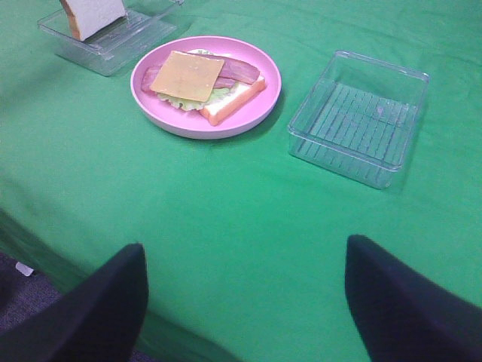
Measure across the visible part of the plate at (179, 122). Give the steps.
Real span ≈ 19.7 cm
Opposite edges: (131, 87), (280, 87)
Apparent span = 280 - 131 = 149 px
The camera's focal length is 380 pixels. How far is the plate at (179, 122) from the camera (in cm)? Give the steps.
Depth = focal length · real span / apparent span = 380 · 19.7 / 149 = 50.2 cm
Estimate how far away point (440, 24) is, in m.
0.682
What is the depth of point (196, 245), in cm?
38.4
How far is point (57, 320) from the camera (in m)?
0.075
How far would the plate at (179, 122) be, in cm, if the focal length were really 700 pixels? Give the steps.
Depth = focal length · real span / apparent span = 700 · 19.7 / 149 = 92.6 cm
